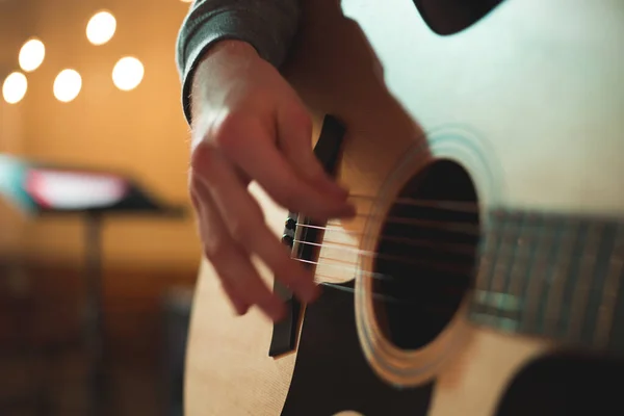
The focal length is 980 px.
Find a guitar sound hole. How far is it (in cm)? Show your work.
Location: (426, 256)
Opposite edges: (404, 347), (449, 162)
Span in the image = sqrt((449 - 404)^2 + (347 - 162)^2) = 190 px
Real span: about 10.1 cm
Depth = focal length * real span / span in the image = 980 * 10.1 / 190 = 52.1 cm
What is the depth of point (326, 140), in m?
0.582
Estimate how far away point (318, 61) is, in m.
0.612
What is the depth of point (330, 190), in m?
0.485
